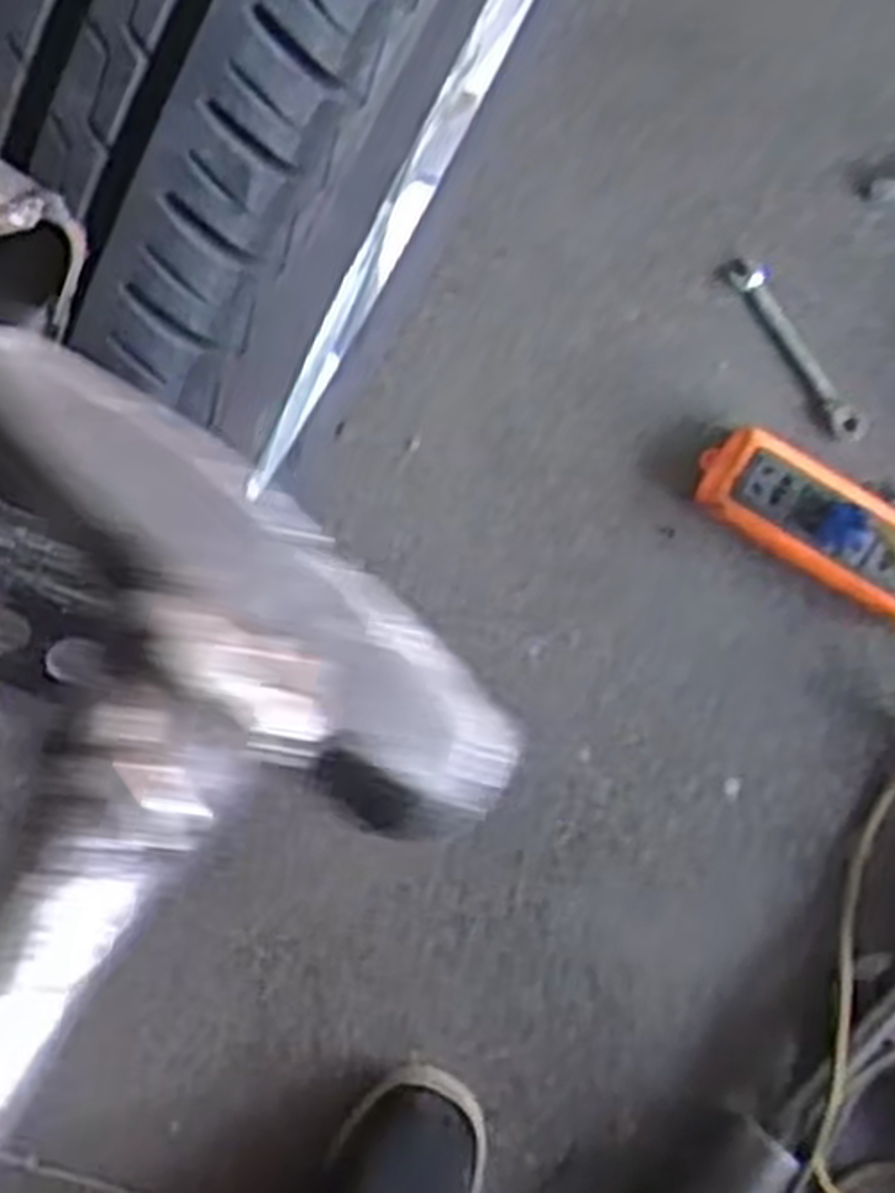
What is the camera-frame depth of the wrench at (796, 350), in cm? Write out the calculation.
Edge pixels: (729, 259), (859, 436)
True span across the view ≈ 16.5 cm
Span in the image = √((859 − 729)² + (436 − 259)²) = 220 px
Focal length ≈ 1380 px
Distance from the camera = focal length × true span / span in the image = 1380 × 16.5 / 220 = 103.5 cm
